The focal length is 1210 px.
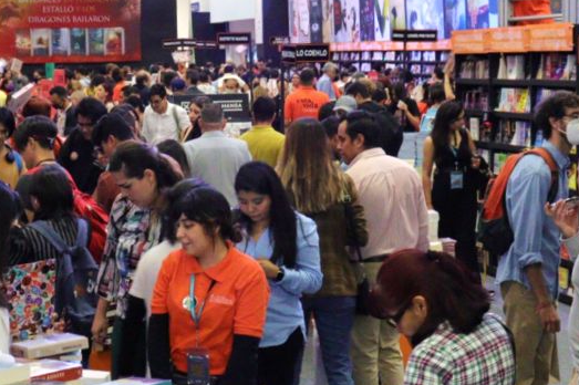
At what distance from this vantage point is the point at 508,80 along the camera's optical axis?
36.2ft

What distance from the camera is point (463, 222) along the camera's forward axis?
27.6 ft

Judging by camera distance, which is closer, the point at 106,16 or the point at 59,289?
the point at 59,289

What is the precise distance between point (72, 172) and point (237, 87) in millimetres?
6892

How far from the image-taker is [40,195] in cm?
498

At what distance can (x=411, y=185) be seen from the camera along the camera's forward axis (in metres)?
5.64

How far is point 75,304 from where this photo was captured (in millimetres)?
5146

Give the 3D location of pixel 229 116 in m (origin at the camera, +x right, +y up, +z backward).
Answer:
(-0.52, 0.66, -10.50)

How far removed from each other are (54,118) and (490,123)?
4294 mm

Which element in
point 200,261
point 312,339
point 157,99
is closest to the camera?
point 200,261

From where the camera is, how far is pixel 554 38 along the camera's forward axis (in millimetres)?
9932

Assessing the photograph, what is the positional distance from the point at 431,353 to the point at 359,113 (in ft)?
10.6

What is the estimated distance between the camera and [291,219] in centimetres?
468

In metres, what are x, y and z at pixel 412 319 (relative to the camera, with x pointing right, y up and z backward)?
(0.29, -0.30, -2.89)

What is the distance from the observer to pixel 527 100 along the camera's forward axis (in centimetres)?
1073

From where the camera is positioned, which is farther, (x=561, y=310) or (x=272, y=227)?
(x=561, y=310)

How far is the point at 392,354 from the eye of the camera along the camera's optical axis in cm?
575

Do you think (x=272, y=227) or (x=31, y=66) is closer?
(x=272, y=227)

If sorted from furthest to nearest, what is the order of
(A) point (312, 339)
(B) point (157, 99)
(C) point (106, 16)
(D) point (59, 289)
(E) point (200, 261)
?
(C) point (106, 16), (B) point (157, 99), (A) point (312, 339), (D) point (59, 289), (E) point (200, 261)

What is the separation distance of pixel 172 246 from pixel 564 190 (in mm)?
2292

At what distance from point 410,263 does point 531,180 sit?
2.37 meters

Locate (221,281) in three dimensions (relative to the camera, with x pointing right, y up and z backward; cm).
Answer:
(-22, -29, -395)

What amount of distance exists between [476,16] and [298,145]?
14395 mm
